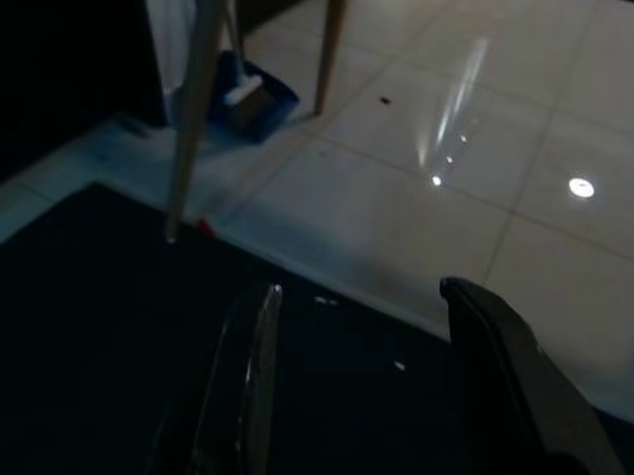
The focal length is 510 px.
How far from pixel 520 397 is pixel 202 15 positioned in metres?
0.834

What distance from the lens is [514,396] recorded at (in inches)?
2.85

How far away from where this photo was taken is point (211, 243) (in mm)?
1131

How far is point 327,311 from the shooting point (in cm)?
102.3

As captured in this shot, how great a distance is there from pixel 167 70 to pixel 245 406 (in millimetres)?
1385

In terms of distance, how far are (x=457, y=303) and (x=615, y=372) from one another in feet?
3.423

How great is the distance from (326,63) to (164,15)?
0.411 meters

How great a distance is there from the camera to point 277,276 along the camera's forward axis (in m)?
1.079

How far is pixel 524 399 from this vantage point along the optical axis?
2.78 inches

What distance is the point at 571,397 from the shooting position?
7.3 centimetres

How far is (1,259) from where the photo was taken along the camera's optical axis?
1060 mm

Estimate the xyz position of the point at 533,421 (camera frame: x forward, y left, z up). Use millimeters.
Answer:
(68, -28, -24)

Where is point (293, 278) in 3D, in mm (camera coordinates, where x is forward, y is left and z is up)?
(1077, 48, -84)

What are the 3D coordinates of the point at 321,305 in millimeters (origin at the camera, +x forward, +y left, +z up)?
(1034, -9, -133)

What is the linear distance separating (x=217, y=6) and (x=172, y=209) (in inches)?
16.83

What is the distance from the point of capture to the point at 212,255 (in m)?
1.105

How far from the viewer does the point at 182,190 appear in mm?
1033

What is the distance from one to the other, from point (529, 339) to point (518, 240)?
3.885ft
